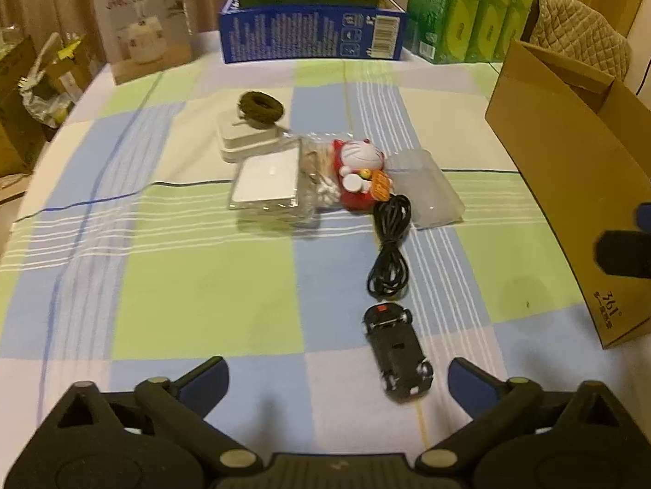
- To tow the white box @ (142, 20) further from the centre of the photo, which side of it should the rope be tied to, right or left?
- Left.
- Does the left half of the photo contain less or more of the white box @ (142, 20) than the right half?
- More.
